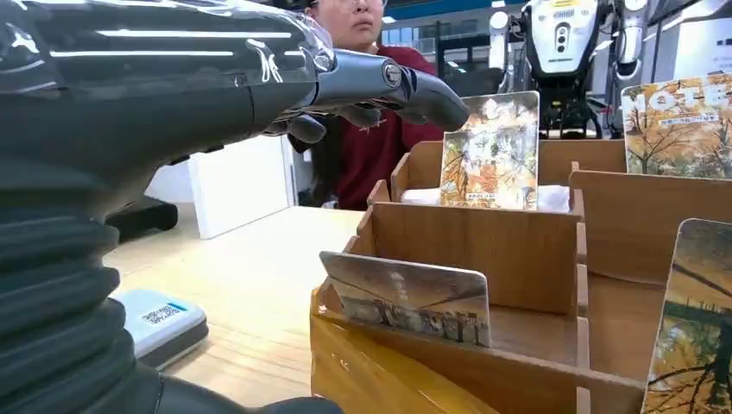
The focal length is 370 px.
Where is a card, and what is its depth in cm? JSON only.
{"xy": [489, 151], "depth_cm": 20.4}
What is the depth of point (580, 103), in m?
1.736
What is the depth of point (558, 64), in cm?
166.5
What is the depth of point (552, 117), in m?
1.806
